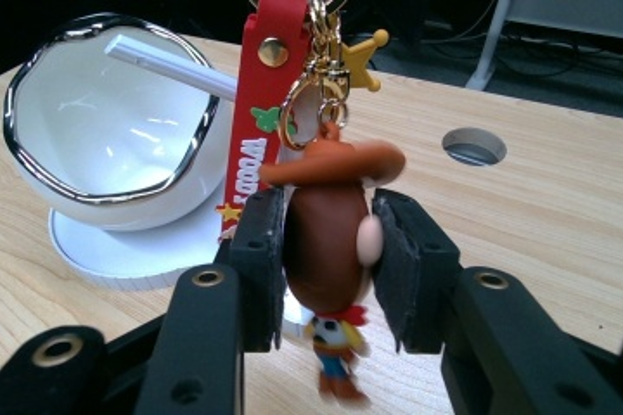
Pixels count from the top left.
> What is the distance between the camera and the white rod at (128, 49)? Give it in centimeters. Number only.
10.5
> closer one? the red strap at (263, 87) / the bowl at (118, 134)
red strap
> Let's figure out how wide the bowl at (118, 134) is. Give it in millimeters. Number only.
131
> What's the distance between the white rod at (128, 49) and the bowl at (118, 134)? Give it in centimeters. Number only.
19.3
